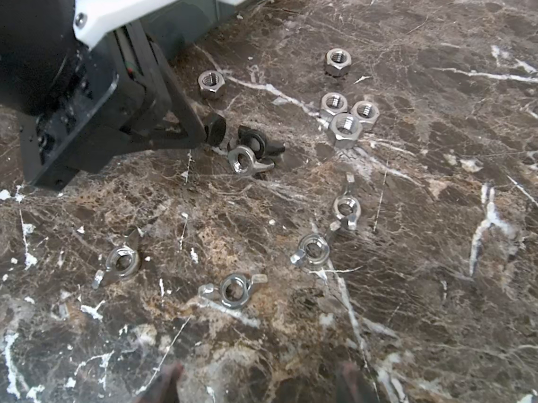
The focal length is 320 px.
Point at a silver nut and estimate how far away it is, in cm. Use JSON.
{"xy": [343, 132], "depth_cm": 25.4}
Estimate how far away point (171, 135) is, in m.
0.206
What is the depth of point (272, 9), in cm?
32.3
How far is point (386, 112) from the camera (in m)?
0.265
